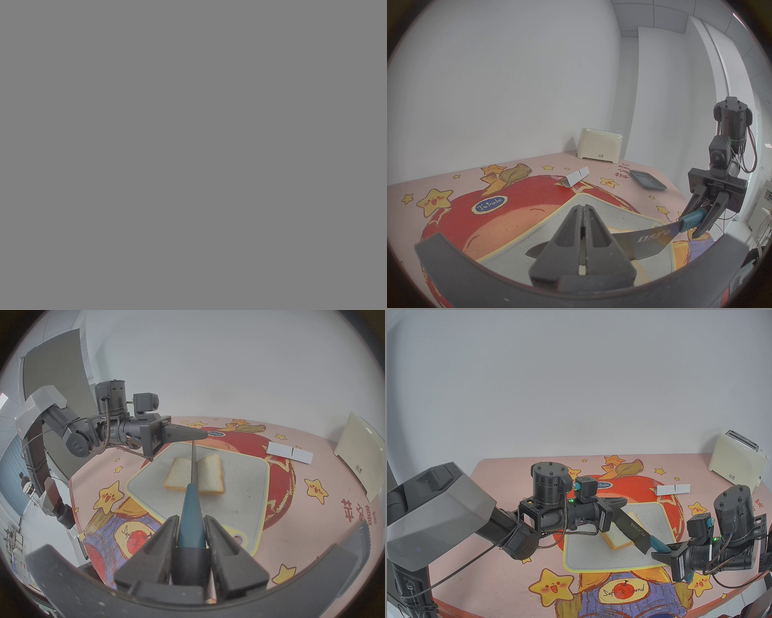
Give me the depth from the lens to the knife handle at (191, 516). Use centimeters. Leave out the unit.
7.9

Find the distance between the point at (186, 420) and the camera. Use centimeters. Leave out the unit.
46.9

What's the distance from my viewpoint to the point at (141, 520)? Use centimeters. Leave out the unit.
14.6

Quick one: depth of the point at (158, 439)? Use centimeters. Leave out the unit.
16.0

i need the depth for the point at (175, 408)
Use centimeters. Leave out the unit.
52.4

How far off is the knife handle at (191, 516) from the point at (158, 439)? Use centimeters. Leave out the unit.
12.7

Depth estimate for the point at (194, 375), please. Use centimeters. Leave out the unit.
36.9

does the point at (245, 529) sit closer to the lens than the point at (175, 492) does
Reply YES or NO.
YES.

